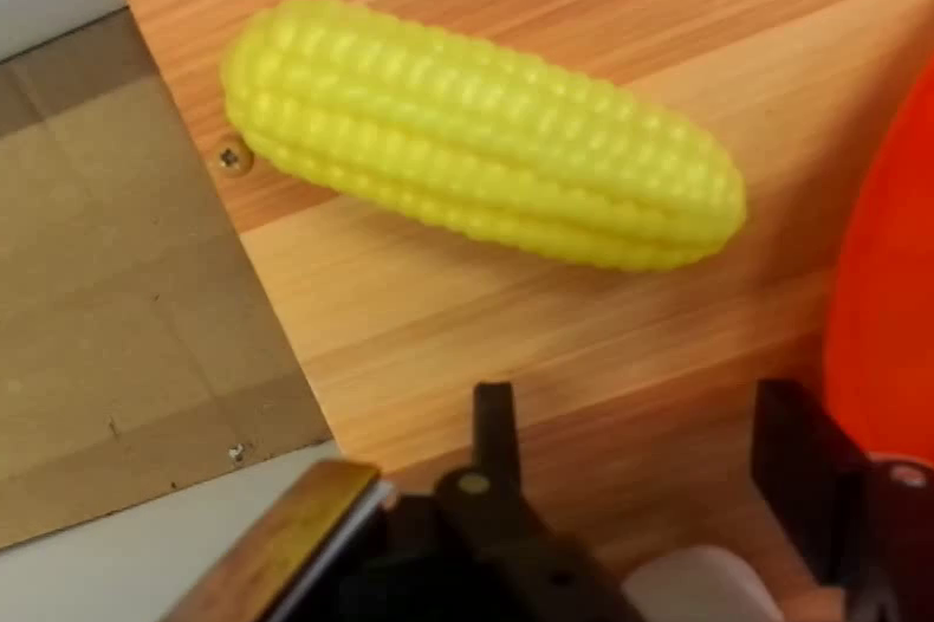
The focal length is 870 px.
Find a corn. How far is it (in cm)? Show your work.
Pixel: (402, 112)
Edge pixels: (226, 57), (740, 224)
Size in the image = sqrt((740 - 226)**2 + (224 - 57)**2) = 540 px
Real size ~ 8.9 cm
Distance = focal length * real size / size in the image = 870 * 8.9 / 540 = 14.3 cm
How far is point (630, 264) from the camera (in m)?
0.152
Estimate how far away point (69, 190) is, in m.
0.263
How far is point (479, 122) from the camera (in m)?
0.138
